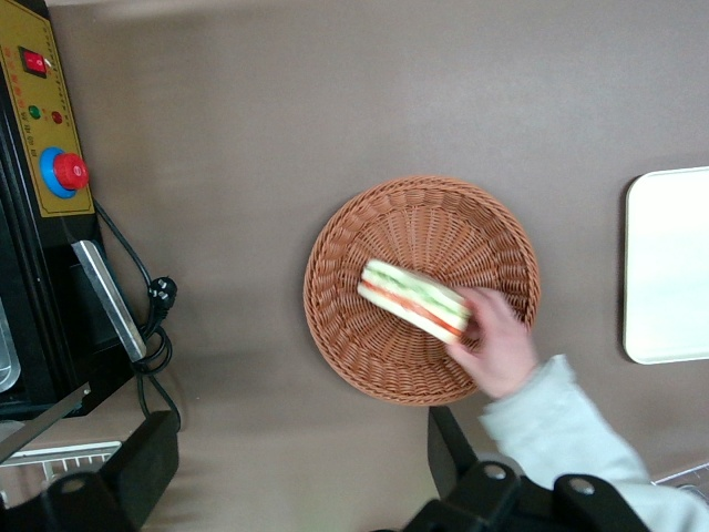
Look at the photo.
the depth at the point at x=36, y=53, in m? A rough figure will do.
Around 0.48 metres
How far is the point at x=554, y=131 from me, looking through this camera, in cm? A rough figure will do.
Around 55 centimetres
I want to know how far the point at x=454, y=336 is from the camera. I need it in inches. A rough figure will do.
Around 20 inches
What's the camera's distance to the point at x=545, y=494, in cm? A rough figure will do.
Around 10 centimetres
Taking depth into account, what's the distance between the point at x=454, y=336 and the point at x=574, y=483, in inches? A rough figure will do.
Around 16 inches
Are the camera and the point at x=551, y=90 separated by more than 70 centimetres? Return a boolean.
False
